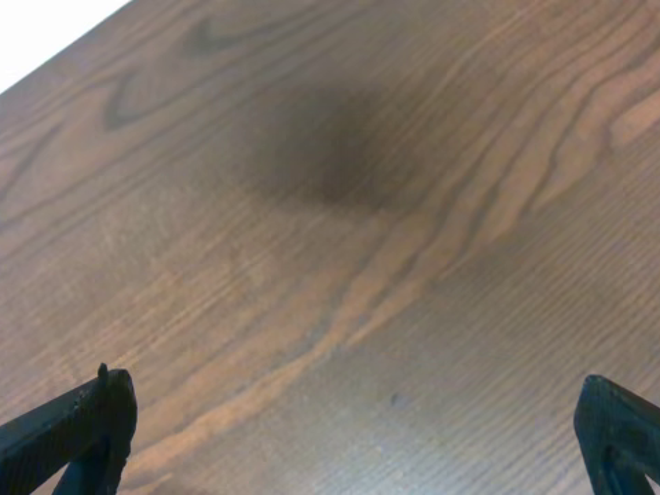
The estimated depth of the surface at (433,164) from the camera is 307 mm.
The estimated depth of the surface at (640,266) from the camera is 265 mm.
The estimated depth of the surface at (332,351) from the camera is 292 mm.
